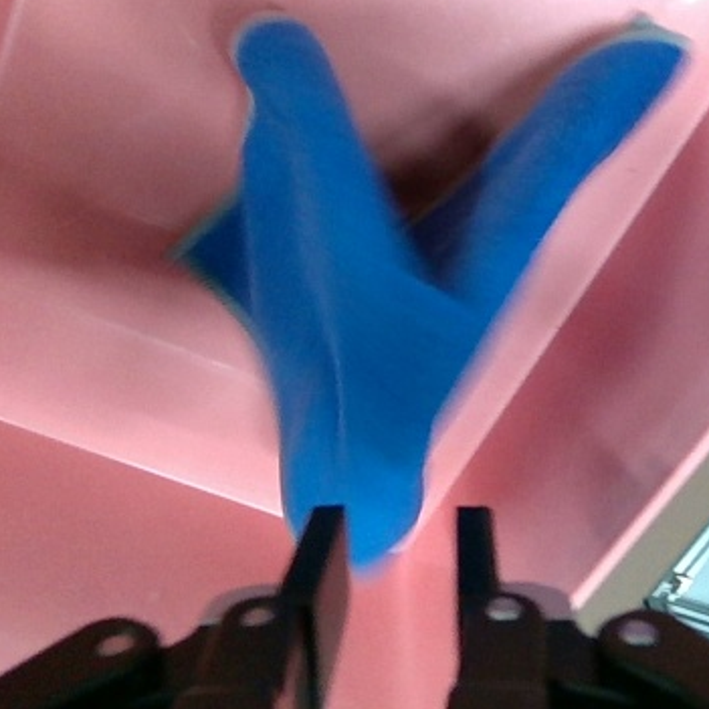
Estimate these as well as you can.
<question>lateral/vertical alignment correction for the blue cloth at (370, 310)
In centimetres, please. Just the number. Count left and down as positive.</question>
<answer>(1.1, -4.1)</answer>
<question>How far must the fingertips go to be at the pink plastic bin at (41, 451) (centimetres)? Just the number.</question>
<answer>21.0</answer>
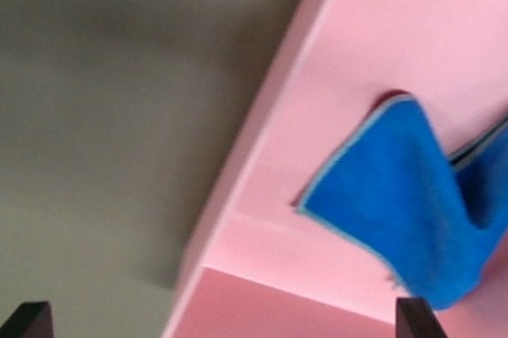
<question>lateral/vertical alignment correction for the pink plastic bin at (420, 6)
In centimetres, please. Just the number. Positive means left and down.</question>
<answer>(-11.5, -9.2)</answer>
<question>How far must the fingertips go to be at the blue cloth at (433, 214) (centimetres)? Just the number.</question>
<answer>25.5</answer>
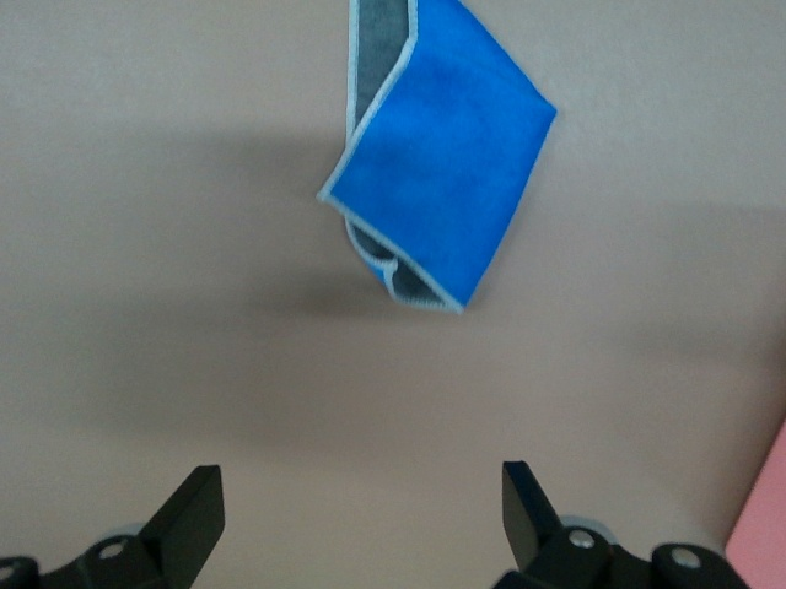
<question>lateral/vertical alignment correction for the blue cloth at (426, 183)
In centimetres, please. Just the number. Positive means left and down.</question>
<answer>(-3.4, -11.7)</answer>
